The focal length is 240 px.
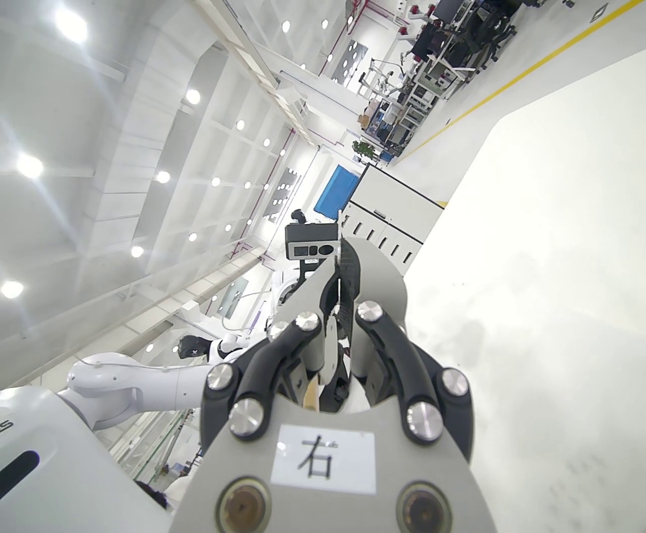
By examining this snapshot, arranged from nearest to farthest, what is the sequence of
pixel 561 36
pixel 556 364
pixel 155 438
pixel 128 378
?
pixel 556 364
pixel 128 378
pixel 561 36
pixel 155 438

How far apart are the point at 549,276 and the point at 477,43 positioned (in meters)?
4.884

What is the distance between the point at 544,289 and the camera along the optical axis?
23.0 cm

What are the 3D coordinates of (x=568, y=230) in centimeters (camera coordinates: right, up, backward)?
(24.5, 2.2, -23.5)

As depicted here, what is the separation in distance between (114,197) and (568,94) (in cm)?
422.4

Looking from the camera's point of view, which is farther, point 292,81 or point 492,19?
point 292,81

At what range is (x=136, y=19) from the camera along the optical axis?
226.1 centimetres

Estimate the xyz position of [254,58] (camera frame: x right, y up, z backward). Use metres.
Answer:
(-1.171, 3.079, -3.683)

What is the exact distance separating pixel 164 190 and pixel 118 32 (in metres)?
2.056

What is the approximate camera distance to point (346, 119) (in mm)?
5288

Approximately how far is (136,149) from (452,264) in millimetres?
3999

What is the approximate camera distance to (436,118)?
498.7 cm

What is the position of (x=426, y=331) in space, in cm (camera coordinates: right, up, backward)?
(16.2, -12.9, -39.2)

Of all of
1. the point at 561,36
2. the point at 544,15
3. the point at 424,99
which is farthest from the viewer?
the point at 424,99

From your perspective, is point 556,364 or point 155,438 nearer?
point 556,364

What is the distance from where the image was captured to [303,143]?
640.5 centimetres

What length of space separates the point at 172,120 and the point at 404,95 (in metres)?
4.848

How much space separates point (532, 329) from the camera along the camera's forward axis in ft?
0.728

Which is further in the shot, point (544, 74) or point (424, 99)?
point (424, 99)

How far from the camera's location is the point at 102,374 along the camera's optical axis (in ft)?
1.431

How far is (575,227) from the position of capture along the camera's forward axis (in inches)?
8.98

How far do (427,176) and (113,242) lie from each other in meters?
4.747

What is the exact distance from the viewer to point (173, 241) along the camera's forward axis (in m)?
4.472
